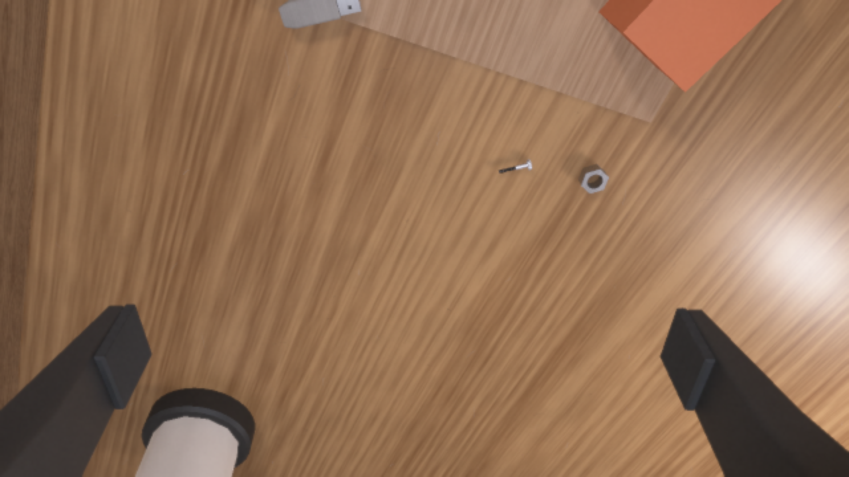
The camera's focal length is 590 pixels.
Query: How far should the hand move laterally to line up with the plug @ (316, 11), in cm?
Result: I'd say 5.2 cm to the left.
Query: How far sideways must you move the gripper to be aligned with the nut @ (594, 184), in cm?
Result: Probably 12.1 cm to the right.
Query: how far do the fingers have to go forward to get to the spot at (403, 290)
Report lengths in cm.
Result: Looks like 25.8 cm.
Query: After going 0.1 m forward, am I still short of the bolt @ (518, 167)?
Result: Yes
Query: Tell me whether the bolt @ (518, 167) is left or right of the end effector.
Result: Right, that's it.
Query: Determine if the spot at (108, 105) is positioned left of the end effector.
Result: Yes
